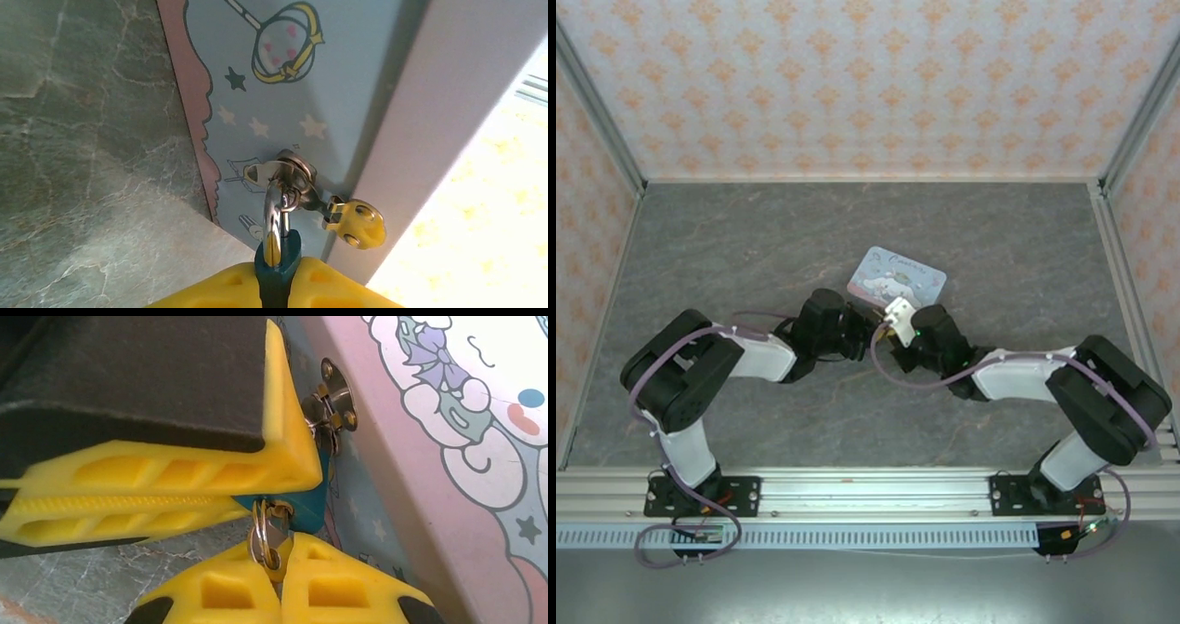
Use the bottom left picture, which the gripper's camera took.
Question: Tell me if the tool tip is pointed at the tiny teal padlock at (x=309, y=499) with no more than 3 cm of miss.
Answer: yes

